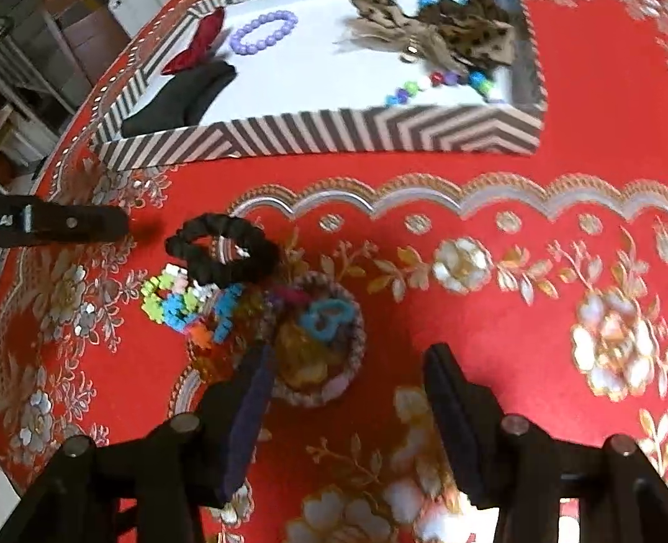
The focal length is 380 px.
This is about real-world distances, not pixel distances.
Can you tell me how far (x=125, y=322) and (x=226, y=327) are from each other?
87 millimetres

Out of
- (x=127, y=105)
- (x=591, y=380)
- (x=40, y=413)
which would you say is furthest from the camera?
(x=127, y=105)

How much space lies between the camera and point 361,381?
6.28 inches

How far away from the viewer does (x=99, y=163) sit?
0.302 m

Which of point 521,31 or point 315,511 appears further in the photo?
point 521,31

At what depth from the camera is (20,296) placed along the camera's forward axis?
0.872 ft

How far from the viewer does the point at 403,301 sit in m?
0.169

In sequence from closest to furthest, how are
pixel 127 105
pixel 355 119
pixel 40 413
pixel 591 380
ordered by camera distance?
1. pixel 591 380
2. pixel 355 119
3. pixel 40 413
4. pixel 127 105

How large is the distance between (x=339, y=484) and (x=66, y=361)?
0.206m

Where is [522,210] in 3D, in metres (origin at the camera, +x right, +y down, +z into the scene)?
(0.093, -0.029, 0.169)

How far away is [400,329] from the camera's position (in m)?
0.164

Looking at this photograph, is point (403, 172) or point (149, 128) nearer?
point (403, 172)

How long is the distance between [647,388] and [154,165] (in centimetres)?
34.0

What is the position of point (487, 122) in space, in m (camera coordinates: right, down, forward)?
(0.074, -0.072, 0.164)

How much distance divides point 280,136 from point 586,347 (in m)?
0.192

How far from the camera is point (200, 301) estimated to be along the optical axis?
0.196 m

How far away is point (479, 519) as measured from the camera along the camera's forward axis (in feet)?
0.396

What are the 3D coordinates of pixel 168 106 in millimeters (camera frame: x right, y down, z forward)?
(-122, -119, 241)

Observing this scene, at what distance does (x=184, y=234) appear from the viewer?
213 millimetres

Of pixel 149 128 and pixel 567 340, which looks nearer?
pixel 567 340

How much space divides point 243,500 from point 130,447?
100 mm

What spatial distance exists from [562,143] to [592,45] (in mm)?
123

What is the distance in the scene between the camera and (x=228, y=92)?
27.7cm
